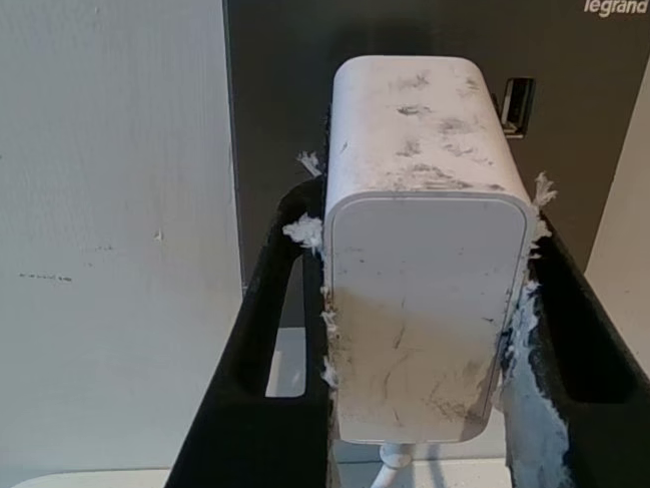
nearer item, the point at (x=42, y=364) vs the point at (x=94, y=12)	point at (x=94, y=12)
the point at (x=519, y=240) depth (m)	0.091
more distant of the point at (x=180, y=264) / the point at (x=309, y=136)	point at (x=180, y=264)
